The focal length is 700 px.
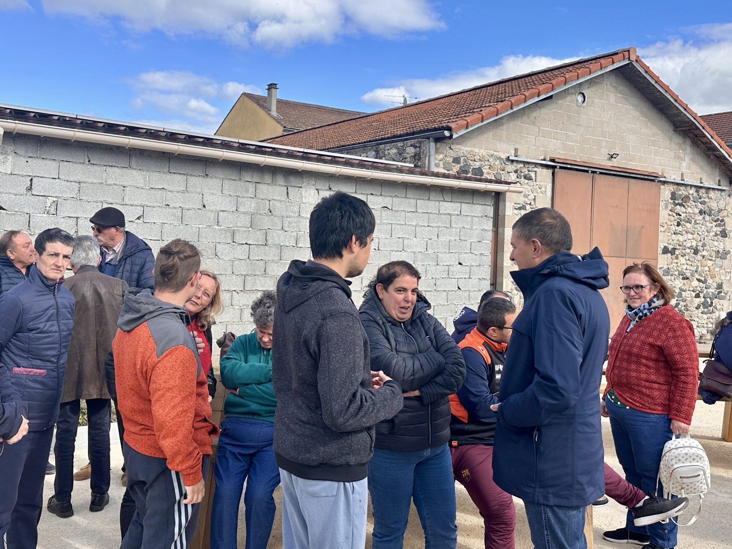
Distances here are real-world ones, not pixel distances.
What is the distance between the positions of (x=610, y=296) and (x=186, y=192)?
9.31 meters

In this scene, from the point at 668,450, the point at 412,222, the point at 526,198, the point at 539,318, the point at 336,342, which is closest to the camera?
the point at 336,342

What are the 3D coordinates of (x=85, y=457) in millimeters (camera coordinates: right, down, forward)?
(-2360, 1539, 5806)

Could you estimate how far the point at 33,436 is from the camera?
3.53 metres

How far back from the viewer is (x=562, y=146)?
13.8 metres

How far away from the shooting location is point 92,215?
22.9ft

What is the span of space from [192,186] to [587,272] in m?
6.08

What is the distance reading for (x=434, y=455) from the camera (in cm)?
342

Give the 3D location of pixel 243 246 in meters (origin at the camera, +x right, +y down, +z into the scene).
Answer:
(-1.52, -0.35, 8.58)

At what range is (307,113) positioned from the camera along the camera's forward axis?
30.3 metres

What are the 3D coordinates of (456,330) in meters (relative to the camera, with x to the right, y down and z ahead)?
(0.52, 0.33, 4.18)

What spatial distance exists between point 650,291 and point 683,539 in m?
1.69

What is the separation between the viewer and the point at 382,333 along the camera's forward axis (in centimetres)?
323

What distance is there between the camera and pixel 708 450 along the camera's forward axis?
721 cm

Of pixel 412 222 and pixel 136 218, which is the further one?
pixel 412 222

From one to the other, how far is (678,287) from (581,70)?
528 centimetres

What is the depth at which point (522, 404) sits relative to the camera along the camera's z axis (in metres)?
2.81

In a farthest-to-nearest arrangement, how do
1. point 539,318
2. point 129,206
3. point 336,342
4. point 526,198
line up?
1. point 526,198
2. point 129,206
3. point 539,318
4. point 336,342

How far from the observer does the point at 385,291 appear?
331cm

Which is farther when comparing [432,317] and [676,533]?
[676,533]

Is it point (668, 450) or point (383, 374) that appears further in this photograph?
point (668, 450)

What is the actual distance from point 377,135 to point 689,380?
9819mm

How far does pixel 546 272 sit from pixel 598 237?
39.1ft
